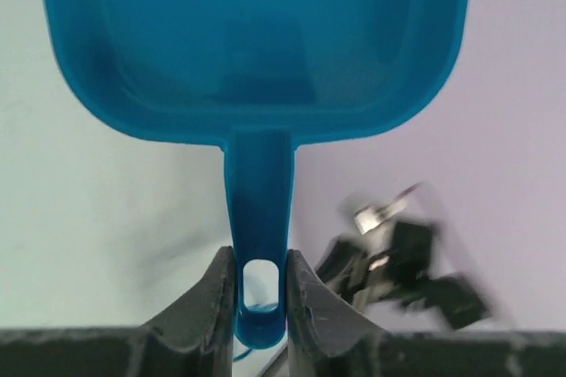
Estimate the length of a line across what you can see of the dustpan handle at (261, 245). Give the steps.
Physical span ≈ 7.0 cm
Opposite edges: (258, 131), (265, 348)
Apparent span = sqrt((265 - 258)^2 + (348 - 131)^2) = 217 px
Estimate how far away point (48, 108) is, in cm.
39.8
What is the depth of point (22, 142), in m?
0.370
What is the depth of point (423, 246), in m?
0.518
